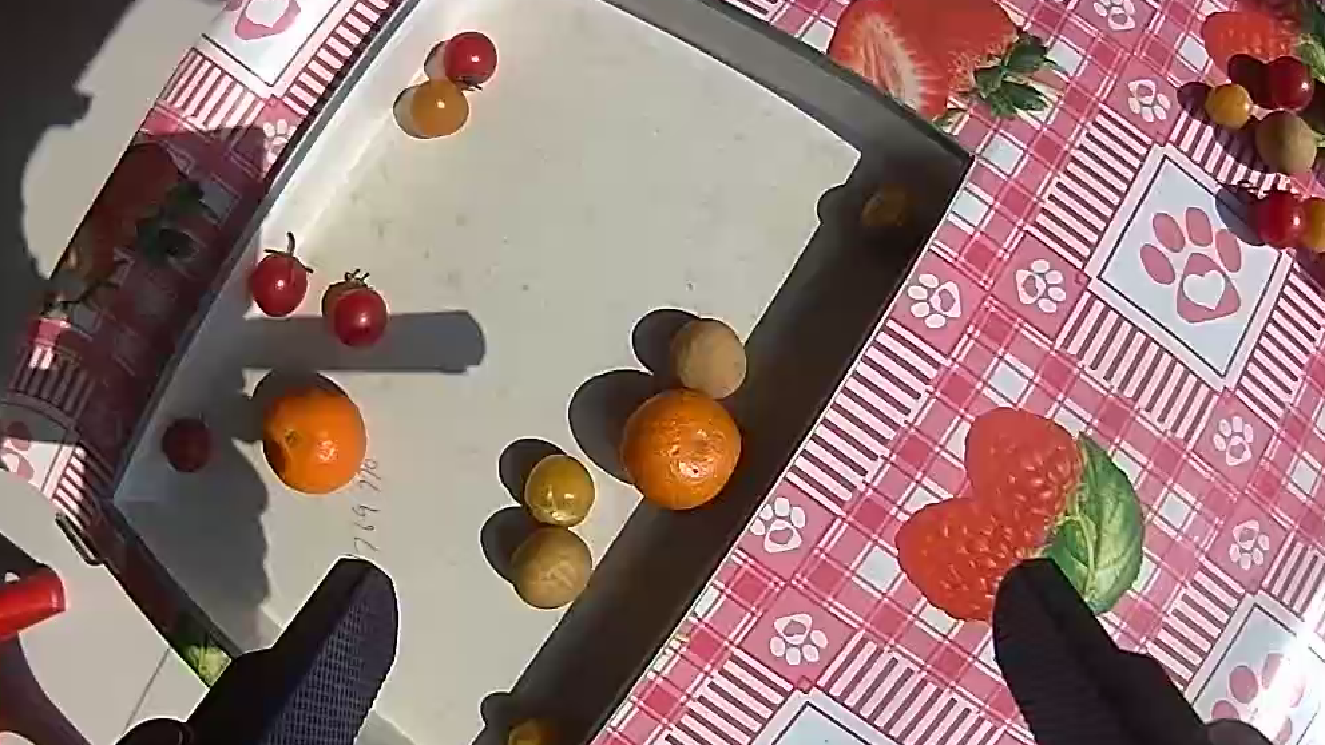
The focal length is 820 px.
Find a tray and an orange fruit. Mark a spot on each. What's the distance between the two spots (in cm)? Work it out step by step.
Tray: pixel (657, 161), depth ≈ 30.0 cm
Orange fruit: pixel (679, 439), depth ≈ 25.3 cm
Difference in the image plane ≈ 9.8 cm
Depth difference = 30.0 - 25.3 = 4.7 cm
Total distance = √(difference in the image plane² + depth difference²) = √(9.8² + 4.7²) = 10.9 cm
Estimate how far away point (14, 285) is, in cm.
100.7
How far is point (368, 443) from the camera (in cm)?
29.5
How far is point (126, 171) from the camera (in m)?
0.280
